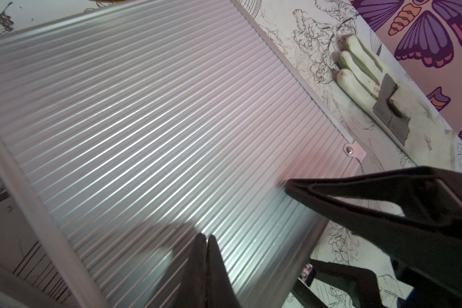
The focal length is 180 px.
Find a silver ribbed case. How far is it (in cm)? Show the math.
Pixel: (144, 119)
Edge pixels: (35, 231), (294, 68)
Apparent span = sqrt((294 - 35)^2 + (231 - 68)^2) = 306 px
Real span: about 19.2 cm
Depth = focal length * real span / apparent span = 180 * 19.2 / 306 = 11.3 cm
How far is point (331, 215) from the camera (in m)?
0.101
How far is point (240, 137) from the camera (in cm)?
12.1
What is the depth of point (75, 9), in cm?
17.5
